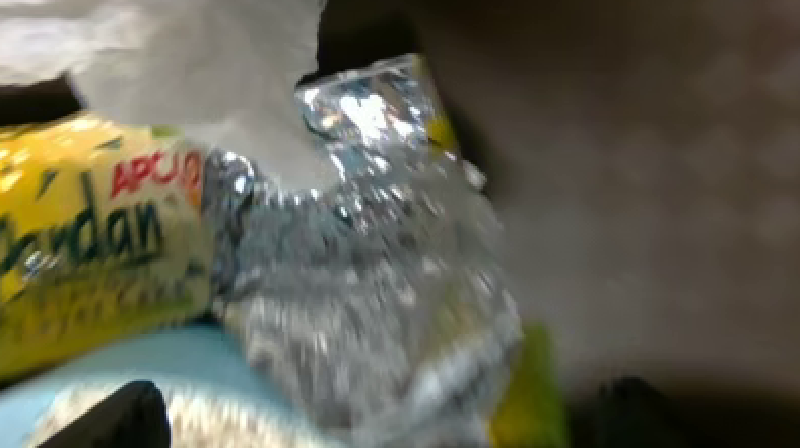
Please say if the light blue bowl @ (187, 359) is on the left or right of the tool.
Answer:
left
What is the depth gap between the gripper fingertips and the light blue bowl, along the approach direction only, in millimetres? Roughly is fine. Digits only.
Answer:
33
